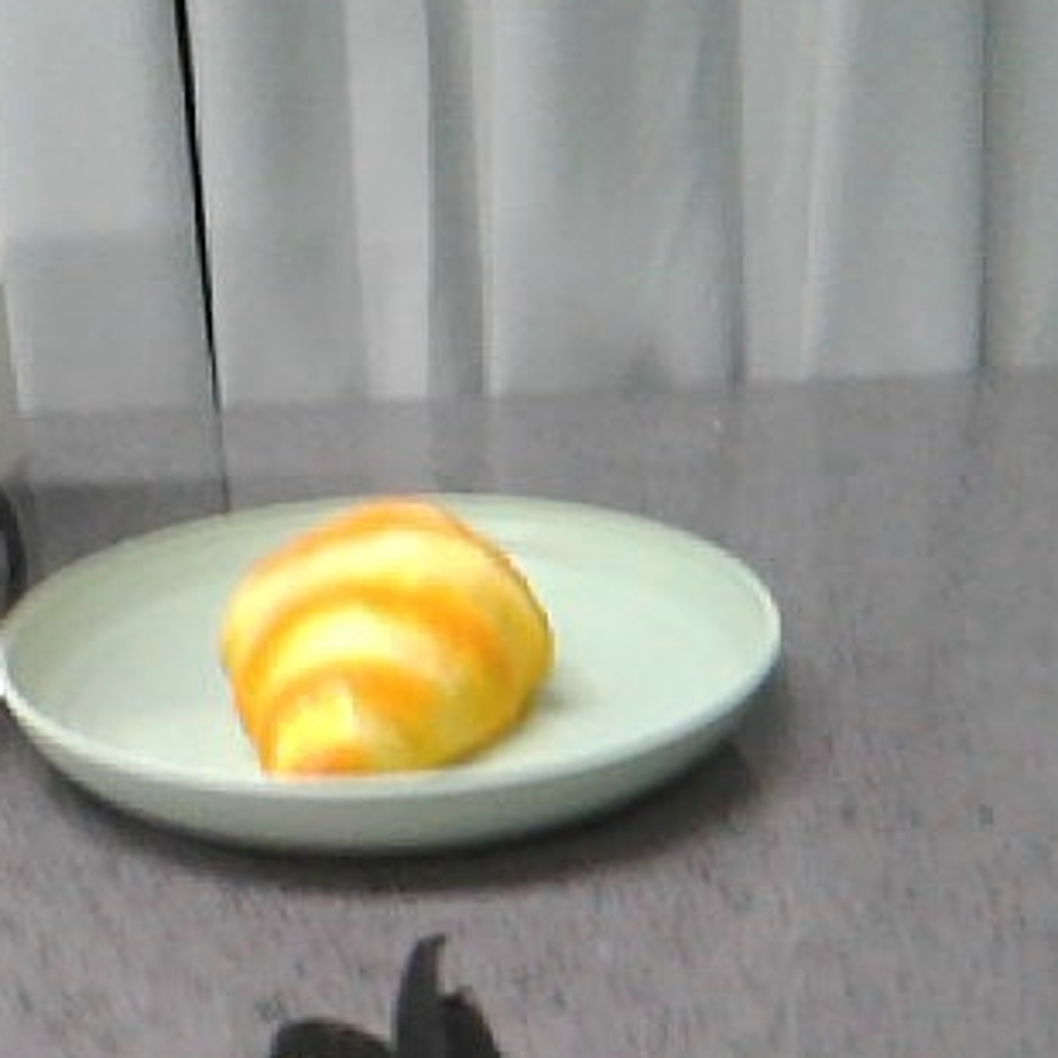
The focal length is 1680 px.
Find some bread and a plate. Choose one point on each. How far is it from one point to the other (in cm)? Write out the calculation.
Bread: pixel (388, 638), depth: about 38.5 cm
Plate: pixel (107, 672), depth: about 45.5 cm
Difference across the image: about 7.5 cm
Depth difference = 45.5 - 38.5 = 7.0 cm
Total distance = sqrt(difference across the image^2 + depth difference^2) = sqrt(7.5^2 + 7.0^2) = 10.3 cm
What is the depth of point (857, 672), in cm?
45.2
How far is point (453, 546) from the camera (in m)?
0.407
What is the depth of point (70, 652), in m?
0.452
